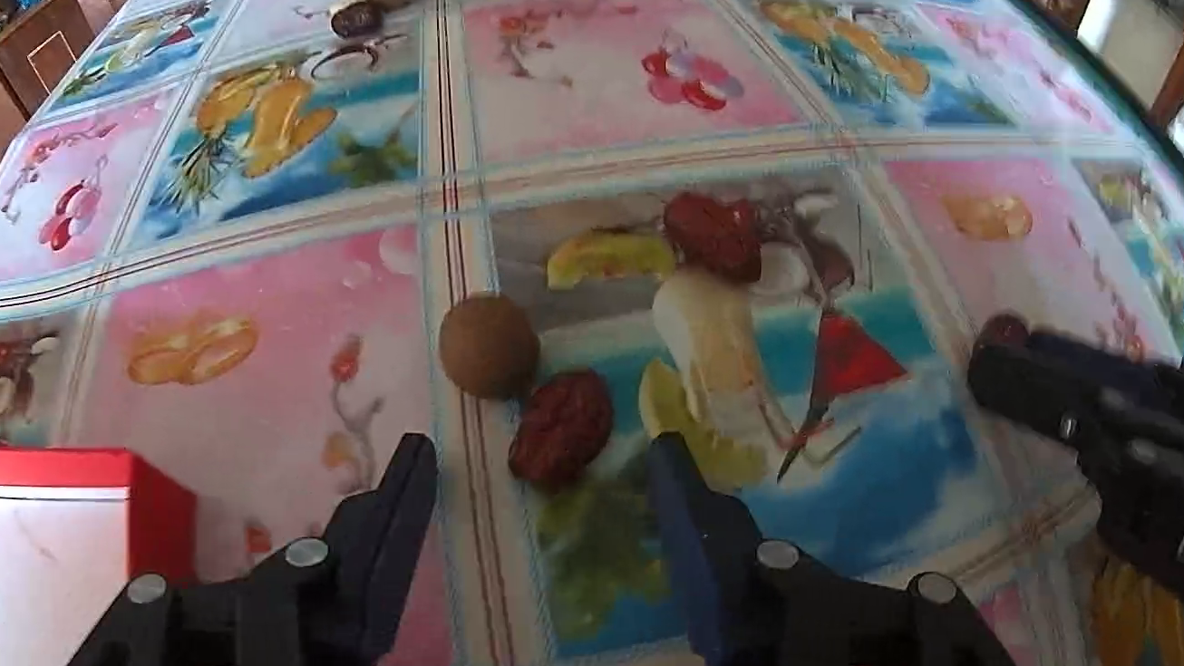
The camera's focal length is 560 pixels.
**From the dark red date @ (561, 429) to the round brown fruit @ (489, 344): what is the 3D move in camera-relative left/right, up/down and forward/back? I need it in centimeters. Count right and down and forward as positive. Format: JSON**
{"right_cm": -1.5, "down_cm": -1.7, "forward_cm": 0.4}

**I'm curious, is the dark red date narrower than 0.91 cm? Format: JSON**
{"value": false}

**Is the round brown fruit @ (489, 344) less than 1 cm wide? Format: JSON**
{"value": false}

